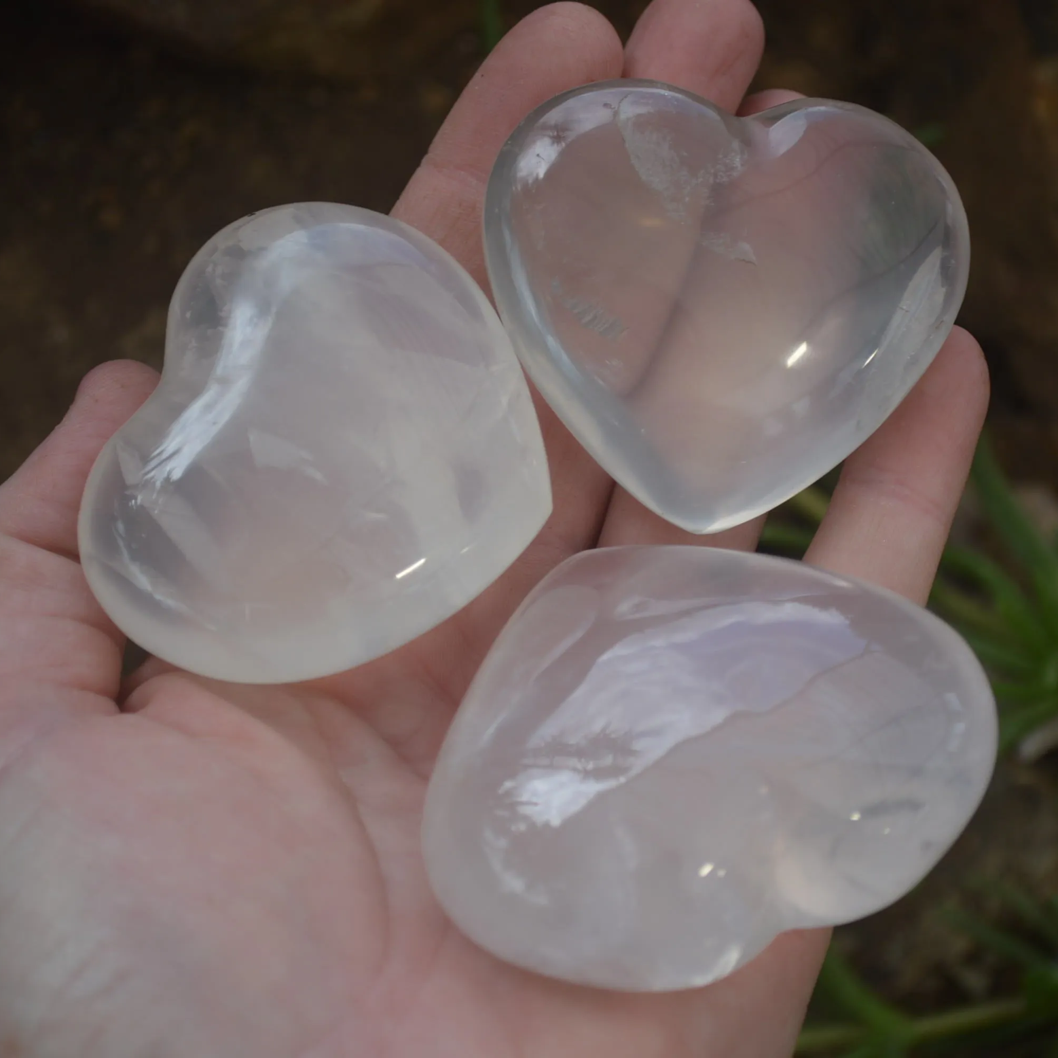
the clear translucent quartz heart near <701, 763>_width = 68mm
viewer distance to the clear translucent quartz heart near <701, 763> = 246mm
